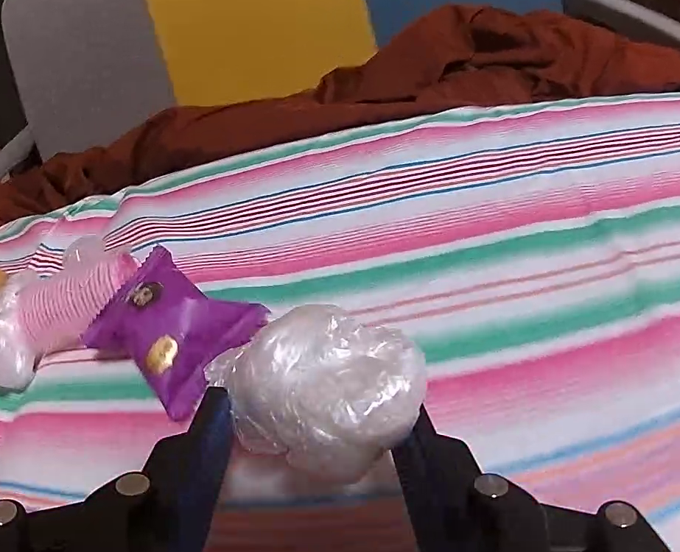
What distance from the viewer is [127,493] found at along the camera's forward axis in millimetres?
71

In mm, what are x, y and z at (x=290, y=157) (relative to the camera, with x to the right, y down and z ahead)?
(-32, -79, 293)

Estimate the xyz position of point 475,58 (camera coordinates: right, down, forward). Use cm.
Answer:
(14.1, -22.1, 41.2)

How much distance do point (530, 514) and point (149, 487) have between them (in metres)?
0.070

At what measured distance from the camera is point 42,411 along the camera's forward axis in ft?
0.580

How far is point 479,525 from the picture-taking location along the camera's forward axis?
2.82 inches

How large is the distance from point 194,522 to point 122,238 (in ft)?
0.762

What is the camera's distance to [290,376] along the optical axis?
0.103 m

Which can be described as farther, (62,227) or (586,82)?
(586,82)

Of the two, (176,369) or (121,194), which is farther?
(121,194)

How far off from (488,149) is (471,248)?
0.089 meters

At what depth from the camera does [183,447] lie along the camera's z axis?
0.090m

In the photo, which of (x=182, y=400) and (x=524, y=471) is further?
(x=182, y=400)

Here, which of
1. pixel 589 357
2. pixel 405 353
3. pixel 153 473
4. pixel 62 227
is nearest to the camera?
pixel 153 473

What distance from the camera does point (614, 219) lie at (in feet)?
0.630

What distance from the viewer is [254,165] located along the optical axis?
0.298m

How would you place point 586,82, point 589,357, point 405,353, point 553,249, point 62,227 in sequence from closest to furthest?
point 405,353 < point 589,357 < point 553,249 < point 62,227 < point 586,82

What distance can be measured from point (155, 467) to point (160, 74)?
2.725 ft

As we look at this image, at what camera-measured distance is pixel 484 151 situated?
253 mm

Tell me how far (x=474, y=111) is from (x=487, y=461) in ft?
0.813

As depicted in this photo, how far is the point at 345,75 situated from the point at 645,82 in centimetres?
32.9

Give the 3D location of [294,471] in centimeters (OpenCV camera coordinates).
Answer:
(-1.4, 6.5, 14.0)

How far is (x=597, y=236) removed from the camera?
0.612 feet
